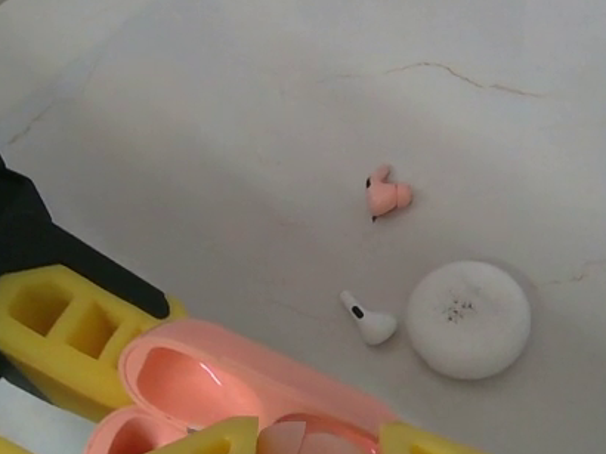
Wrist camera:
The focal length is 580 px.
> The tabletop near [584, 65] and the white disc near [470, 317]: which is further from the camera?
The tabletop.
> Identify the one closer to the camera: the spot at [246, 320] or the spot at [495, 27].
The spot at [246, 320].
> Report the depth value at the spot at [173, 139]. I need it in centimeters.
37.0 centimeters.
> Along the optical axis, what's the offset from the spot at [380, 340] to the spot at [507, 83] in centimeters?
6.6 centimeters.
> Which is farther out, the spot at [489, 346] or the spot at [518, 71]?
The spot at [518, 71].
